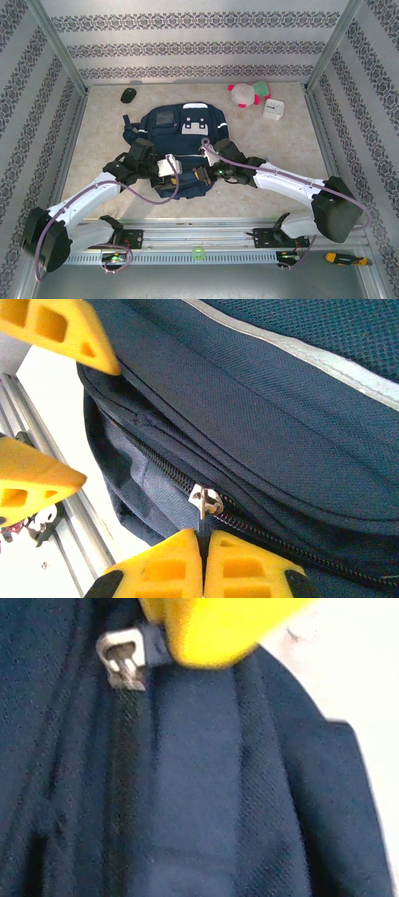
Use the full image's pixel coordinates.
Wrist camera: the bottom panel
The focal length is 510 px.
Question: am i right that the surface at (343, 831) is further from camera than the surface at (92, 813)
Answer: Yes

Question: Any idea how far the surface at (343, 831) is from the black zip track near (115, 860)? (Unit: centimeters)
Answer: The straight-line distance between the surface at (343, 831) and the black zip track near (115, 860) is 7.4 cm.

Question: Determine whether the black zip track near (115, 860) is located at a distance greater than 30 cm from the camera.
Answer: No

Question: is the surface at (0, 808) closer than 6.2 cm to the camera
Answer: No

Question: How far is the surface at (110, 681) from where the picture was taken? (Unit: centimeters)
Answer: The depth of the surface at (110, 681) is 12.2 cm.

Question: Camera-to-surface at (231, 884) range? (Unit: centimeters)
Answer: As far as I can tell, the surface at (231, 884) is 11.8 cm from the camera.

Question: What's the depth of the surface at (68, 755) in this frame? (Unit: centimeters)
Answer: From the viewpoint of this photo, the surface at (68, 755) is 11.9 cm away.

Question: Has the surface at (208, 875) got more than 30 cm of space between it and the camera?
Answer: No

